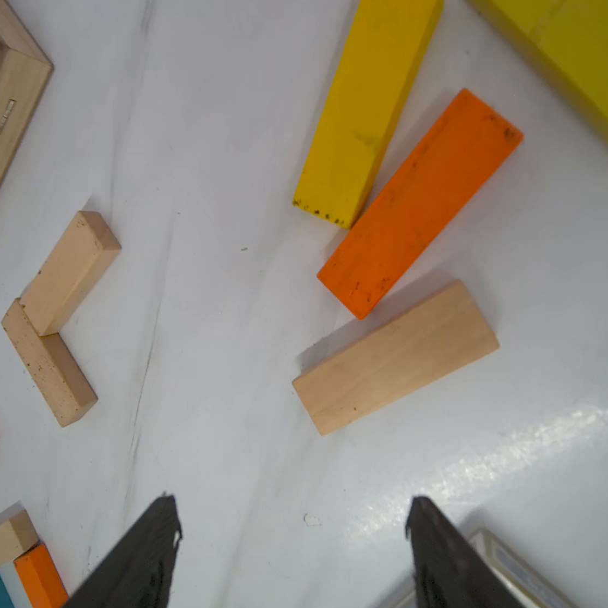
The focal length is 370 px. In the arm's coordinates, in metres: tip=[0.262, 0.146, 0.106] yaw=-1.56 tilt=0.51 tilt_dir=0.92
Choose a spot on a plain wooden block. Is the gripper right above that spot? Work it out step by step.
Plain wooden block: at (441, 334)
Spot straight below the gripper: (363, 402)
Offset right in the image ≈ 0.031 m
Offset up in the image ≈ 0.034 m
Image right, in the arm's axes = (cos(yaw), sin(yaw)) = (cos(-1.56), sin(-1.56)) = (0.011, -1.000)
Image up, in the arm's axes = (-sin(yaw), cos(yaw)) = (1.000, 0.011)
Move = offset right × image right + offset up × image up = 0.031 × (0.011, -1.000) + 0.034 × (1.000, 0.011) = (0.034, -0.031) m
Goal = tip + move = (0.262, 0.146) + (0.034, -0.031) = (0.296, 0.115) m
Length of the move = √(0.034² + (-0.031)²) = 0.046 m
Lined up (within 0.02 m)? 0.046 ≥ 0.02, so no
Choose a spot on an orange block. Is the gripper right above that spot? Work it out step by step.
Orange block: at (470, 141)
Spot straight below the gripper: (363, 402)
Offset right in the image ≈ 0.037 m
Offset up in the image ≈ 0.104 m
Image right, in the arm's axes = (cos(yaw), sin(yaw)) = (cos(-1.56), sin(-1.56)) = (0.011, -1.000)
Image up, in the arm's axes = (-sin(yaw), cos(yaw)) = (1.000, 0.011)
Move = offset right × image right + offset up × image up = 0.037 × (0.011, -1.000) + 0.104 × (1.000, 0.011) = (0.104, -0.036) m
Goal = tip + move = (0.262, 0.146) + (0.104, -0.036) = (0.366, 0.110) m
Length of the move = √(0.104² + (-0.036)²) = 0.110 m
Lined up (within 0.02 m)? 0.110 ≥ 0.02, so no
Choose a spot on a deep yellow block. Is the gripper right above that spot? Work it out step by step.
Deep yellow block: at (394, 25)
Spot straight below the gripper: (363, 402)
Offset right in the image ≈ 0.007 m
Offset up in the image ≈ 0.145 m
Image right, in the arm's axes = (cos(yaw), sin(yaw)) = (cos(-1.56), sin(-1.56)) = (0.011, -1.000)
Image up, in the arm's axes = (-sin(yaw), cos(yaw)) = (1.000, 0.011)
Move = offset right × image right + offset up × image up = 0.007 × (0.011, -1.000) + 0.145 × (1.000, 0.011) = (0.145, -0.005) m
Goal = tip + move = (0.262, 0.146) + (0.145, -0.005) = (0.407, 0.141) m
Length of the move = √(0.145² + (-0.005)²) = 0.145 m
Lined up (within 0.02 m)? 0.145 ≥ 0.02, so no
